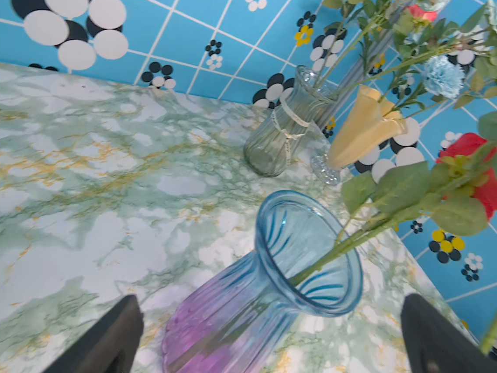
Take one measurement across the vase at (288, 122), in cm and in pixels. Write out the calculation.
Actual span ≈ 21.3 cm
Opposite edges: (255, 172), (314, 86)
Apparent span = √((314 − 255)² + (172 − 86)²) = 104 px
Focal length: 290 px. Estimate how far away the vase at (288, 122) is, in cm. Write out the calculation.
Distance = focal length × actual span / apparent span = 290 × 21.3 / 104 = 59.4 cm
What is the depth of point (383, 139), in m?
0.675
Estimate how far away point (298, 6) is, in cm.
67.6
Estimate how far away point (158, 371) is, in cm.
31.0
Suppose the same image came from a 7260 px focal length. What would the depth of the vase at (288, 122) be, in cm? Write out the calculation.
Distance = focal length × actual span / apparent span = 7260 × 21.3 / 104 = 1486.9 cm
